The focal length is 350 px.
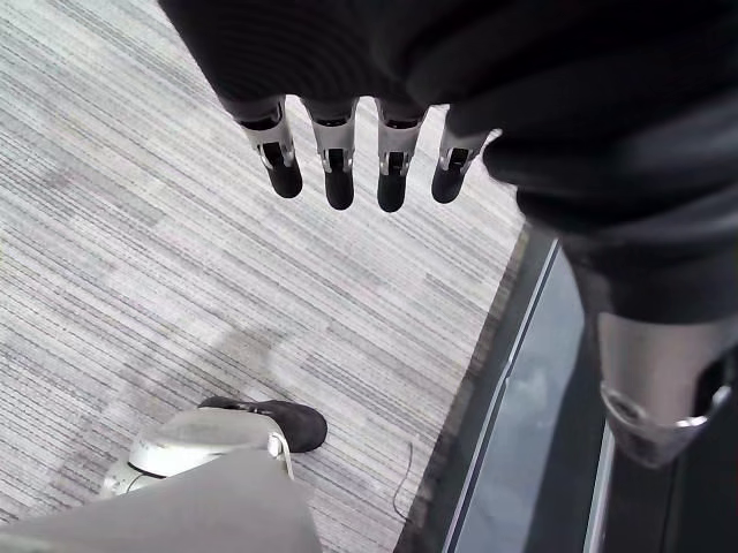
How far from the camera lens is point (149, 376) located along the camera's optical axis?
18.74 inches

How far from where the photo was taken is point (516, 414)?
0.472 metres

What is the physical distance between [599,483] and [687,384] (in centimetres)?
52.1

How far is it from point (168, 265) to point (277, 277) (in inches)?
6.05

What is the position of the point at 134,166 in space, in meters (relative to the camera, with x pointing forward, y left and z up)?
(0.538, 0.377, 0.185)

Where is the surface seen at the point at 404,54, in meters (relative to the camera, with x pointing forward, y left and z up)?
(0.061, -0.004, 0.040)

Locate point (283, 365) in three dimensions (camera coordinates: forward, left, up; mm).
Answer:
(526, 146, -118)

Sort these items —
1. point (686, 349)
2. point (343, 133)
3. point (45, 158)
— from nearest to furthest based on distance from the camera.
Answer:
point (686, 349)
point (343, 133)
point (45, 158)

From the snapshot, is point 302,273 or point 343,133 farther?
point 302,273

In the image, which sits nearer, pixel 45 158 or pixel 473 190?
pixel 45 158

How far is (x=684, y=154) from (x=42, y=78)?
2.628 feet

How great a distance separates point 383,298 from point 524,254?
31.7cm

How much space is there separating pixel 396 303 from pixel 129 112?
1.728 feet

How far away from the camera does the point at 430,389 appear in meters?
0.579

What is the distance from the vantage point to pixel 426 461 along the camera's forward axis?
547 mm

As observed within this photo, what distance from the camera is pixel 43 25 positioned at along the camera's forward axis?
55.1cm

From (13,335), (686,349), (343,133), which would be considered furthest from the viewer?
(13,335)

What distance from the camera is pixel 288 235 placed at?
580mm

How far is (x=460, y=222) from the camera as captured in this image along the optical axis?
0.685 meters

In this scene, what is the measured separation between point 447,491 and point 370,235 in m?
0.410

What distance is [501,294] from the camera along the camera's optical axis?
2.196 feet

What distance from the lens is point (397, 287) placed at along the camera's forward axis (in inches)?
24.05
